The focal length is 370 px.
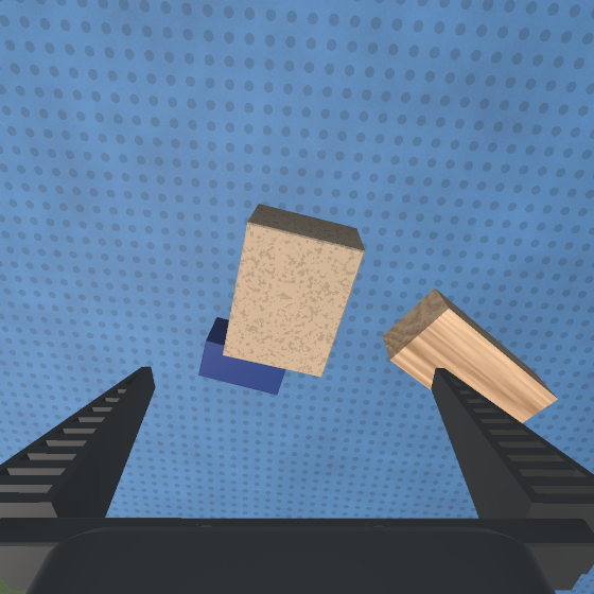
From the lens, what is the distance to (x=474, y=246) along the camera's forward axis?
0.722 feet

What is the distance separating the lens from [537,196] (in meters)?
0.206

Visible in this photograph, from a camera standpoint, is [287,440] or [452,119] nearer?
[452,119]

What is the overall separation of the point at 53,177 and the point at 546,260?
29.0cm

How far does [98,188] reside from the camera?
0.214m

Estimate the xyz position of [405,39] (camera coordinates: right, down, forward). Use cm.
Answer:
(5.1, -12.2, 17.7)

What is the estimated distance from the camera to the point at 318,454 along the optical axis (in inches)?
11.83

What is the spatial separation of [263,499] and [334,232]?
0.827ft

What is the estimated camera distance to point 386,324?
0.805ft

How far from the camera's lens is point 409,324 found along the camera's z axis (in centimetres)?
23.1

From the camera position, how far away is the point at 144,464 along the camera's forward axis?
31.3cm

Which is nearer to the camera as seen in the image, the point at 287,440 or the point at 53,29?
the point at 53,29

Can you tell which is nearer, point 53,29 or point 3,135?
point 53,29

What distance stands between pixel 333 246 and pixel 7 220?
0.646 feet

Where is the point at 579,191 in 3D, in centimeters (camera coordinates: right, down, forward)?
(15.4, -5.8, 20.4)

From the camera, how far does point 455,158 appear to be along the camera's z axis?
199mm

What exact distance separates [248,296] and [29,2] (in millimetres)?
173
